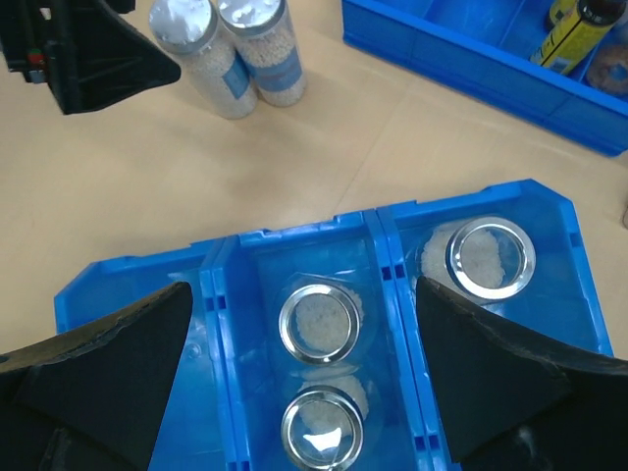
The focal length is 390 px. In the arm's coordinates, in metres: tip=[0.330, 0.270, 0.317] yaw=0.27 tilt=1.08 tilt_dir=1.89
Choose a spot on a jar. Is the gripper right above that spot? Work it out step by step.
Jar: pixel (258, 24)
Where the gripper would land: (332, 303)
Gap right in the picture ≈ -0.052 m
Gap up in the picture ≈ 0.226 m
Picture right, in the arm's axes = (cos(yaw), sin(yaw)) = (cos(0.27), sin(0.27)) = (0.964, 0.267)
Picture up, in the arm's axes = (-sin(yaw), cos(yaw)) = (-0.267, 0.964)
Move = gap right × picture right + gap up × picture up = -0.052 × (0.964, 0.267) + 0.226 × (-0.267, 0.964) = (-0.110, 0.204) m
Target = tip + move = (0.330, 0.270) + (-0.110, 0.204) = (0.220, 0.474) m
Distance to move = √((-0.110)² + 0.204²) = 0.232 m
Lined up (within 0.02 m)? 0.232 ≥ 0.02, so no
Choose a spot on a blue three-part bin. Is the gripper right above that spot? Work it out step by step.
Blue three-part bin: pixel (230, 397)
Where the gripper would land: (332, 303)
Gap right in the picture ≈ -0.086 m
Gap up in the picture ≈ -0.075 m
Picture right, in the arm's axes = (cos(yaw), sin(yaw)) = (cos(0.27), sin(0.27)) = (0.964, 0.267)
Picture up, in the arm's axes = (-sin(yaw), cos(yaw)) = (-0.267, 0.964)
Move = gap right × picture right + gap up × picture up = -0.086 × (0.964, 0.267) + (-0.075) × (-0.267, 0.964) = (-0.063, -0.095) m
Target = tip + move = (0.330, 0.270) + (-0.063, -0.095) = (0.267, 0.175) m
Distance to move = √((-0.063)² + (-0.095)²) = 0.114 m
Lined up (within 0.02 m)? 0.114 ≥ 0.02, so no
